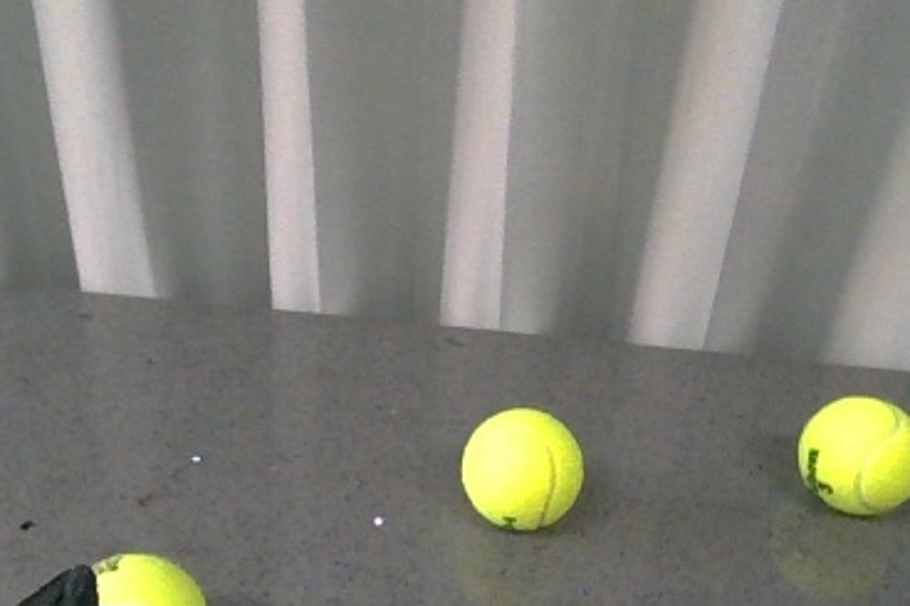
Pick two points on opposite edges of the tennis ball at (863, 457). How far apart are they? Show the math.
True size ≈ 6.9 cm
Opposite edges: (863, 396), (863, 515)
Size in pixels = 515 − 396 = 119 px
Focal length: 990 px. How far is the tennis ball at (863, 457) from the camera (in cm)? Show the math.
Distance = focal length × true size / size in pixels = 990 × 6.9 / 119 = 57.4 cm
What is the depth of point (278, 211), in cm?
72.8
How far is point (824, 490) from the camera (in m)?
0.575
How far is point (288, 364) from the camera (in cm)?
71.1
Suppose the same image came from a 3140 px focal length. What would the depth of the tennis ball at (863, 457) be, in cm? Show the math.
Distance = focal length × true size / size in pixels = 3140 × 6.9 / 119 = 182.1 cm
